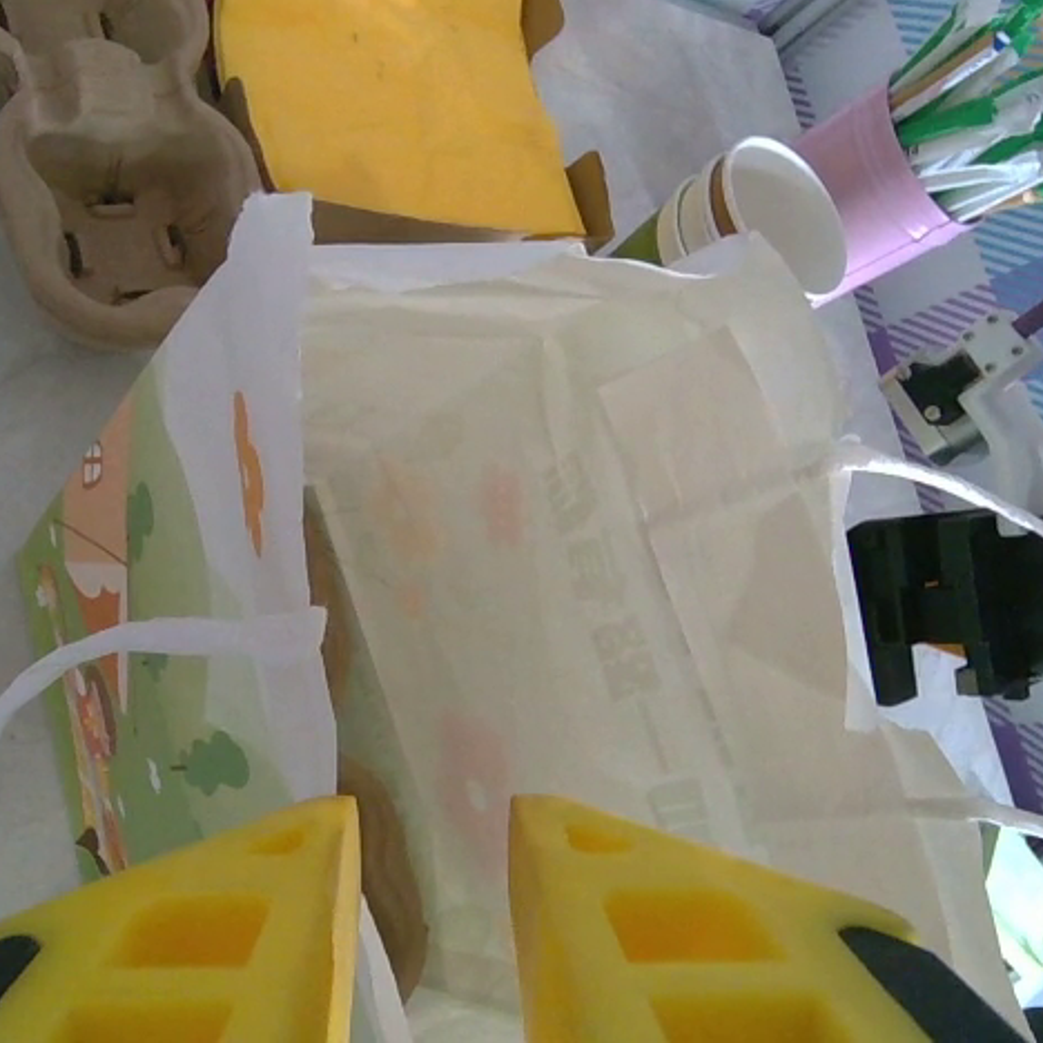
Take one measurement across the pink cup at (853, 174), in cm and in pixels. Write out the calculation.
True size ≈ 9.7 cm
Edge pixels: (826, 121), (899, 264)
Size in the image = √((899 - 826)² + (264 - 121)²) = 161 px
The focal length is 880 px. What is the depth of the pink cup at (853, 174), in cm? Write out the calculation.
Depth = focal length × true size / size in the image = 880 × 9.7 / 161 = 53.0 cm
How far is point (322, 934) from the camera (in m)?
0.066
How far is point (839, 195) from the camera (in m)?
0.515
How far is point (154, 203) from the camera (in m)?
0.382
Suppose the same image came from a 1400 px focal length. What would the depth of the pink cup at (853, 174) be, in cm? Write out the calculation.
Depth = focal length × true size / size in the image = 1400 × 9.7 / 161 = 84.3 cm
